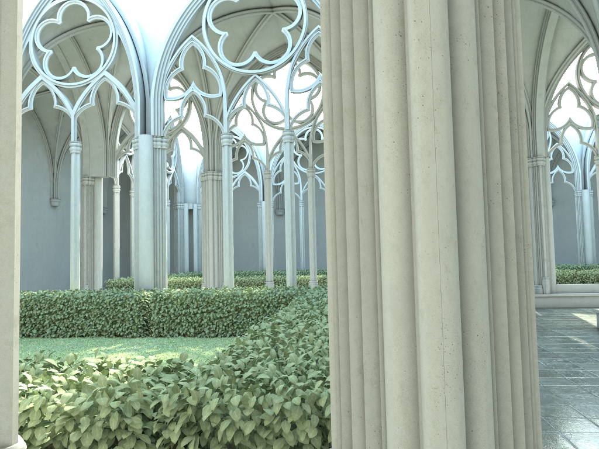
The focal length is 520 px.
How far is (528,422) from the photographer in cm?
171

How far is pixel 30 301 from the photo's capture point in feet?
32.3

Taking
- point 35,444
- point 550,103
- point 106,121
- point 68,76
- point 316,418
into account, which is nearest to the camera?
point 316,418

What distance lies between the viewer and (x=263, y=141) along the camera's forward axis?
15.4 m

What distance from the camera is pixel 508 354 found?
5.45 feet

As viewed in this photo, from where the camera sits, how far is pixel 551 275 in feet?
46.0

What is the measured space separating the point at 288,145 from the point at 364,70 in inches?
346

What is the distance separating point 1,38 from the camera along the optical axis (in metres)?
2.04

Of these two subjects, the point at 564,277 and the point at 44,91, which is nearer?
the point at 564,277

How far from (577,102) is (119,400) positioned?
15317mm

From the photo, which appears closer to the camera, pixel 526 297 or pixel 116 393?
pixel 526 297

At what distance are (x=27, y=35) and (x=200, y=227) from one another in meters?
13.6

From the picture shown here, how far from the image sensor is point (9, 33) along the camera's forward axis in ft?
6.74

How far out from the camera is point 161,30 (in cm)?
1180

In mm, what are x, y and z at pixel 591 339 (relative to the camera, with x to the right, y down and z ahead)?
(4859, 1925, 8645)

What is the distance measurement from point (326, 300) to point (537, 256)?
949 centimetres

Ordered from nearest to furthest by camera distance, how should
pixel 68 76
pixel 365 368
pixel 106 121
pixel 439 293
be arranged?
pixel 439 293 < pixel 365 368 < pixel 68 76 < pixel 106 121

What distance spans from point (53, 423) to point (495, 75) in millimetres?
2485

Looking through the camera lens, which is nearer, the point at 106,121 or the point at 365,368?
the point at 365,368

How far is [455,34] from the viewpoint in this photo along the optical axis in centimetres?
164

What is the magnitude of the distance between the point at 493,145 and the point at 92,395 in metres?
2.09

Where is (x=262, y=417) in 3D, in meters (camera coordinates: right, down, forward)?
(-0.16, 0.82, 2.20)

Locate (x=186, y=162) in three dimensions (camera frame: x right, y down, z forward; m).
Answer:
(-5.43, -2.96, 24.88)
